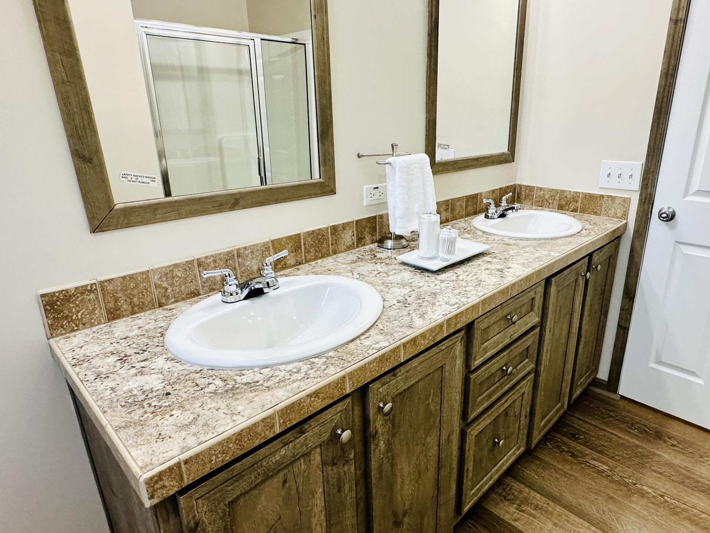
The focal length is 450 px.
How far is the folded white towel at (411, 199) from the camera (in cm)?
157.6
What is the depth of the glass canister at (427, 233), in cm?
144.8
